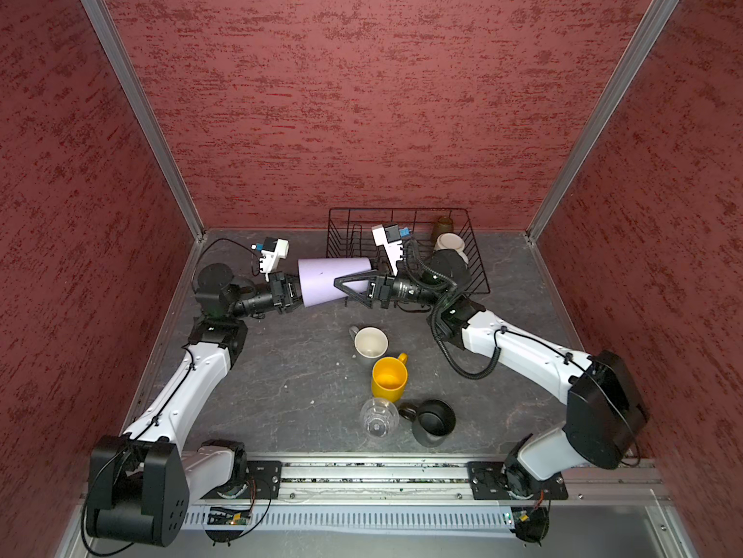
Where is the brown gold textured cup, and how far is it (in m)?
(444, 224), 1.133 m
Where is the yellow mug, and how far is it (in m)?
(389, 373), 0.881 m
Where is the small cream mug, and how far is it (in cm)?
(370, 341), 90.4 cm
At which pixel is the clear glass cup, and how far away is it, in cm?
(379, 418), 83.5 cm
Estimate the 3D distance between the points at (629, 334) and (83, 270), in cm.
124.9
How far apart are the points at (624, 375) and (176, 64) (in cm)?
107.5
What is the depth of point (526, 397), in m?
0.88
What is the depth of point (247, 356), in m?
0.95
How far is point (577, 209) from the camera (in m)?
1.05
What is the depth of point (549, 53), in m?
0.83
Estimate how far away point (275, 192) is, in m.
1.14
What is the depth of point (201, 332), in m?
0.60
